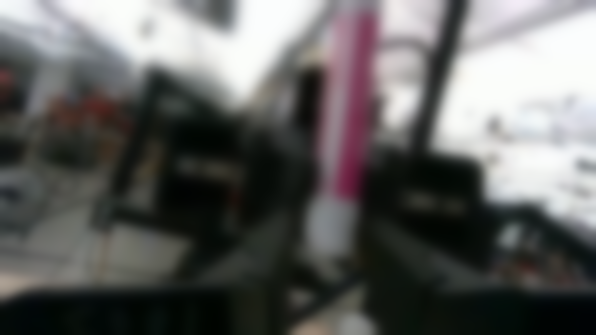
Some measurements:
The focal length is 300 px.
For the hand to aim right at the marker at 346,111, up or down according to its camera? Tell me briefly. Needs to go up.
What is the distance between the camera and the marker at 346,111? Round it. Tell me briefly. Looks like 4 in.
